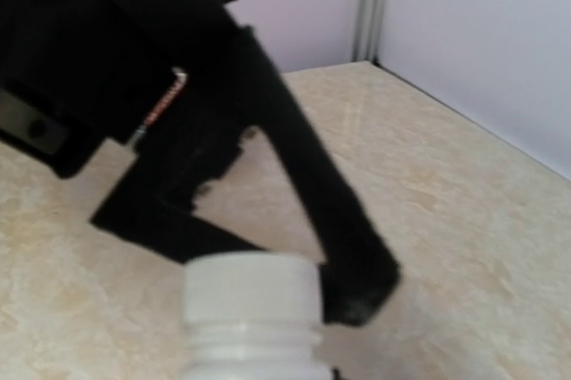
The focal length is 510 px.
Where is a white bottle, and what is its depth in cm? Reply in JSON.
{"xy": [251, 305], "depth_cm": 7.9}
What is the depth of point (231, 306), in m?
0.079
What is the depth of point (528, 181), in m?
0.530
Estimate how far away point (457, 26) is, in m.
0.691
